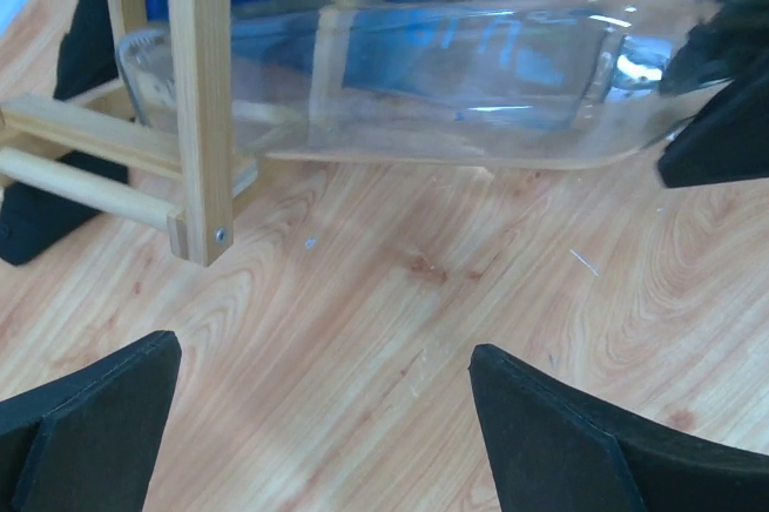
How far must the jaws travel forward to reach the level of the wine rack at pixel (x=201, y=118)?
About 58 millimeters
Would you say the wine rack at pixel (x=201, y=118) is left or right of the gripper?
Left
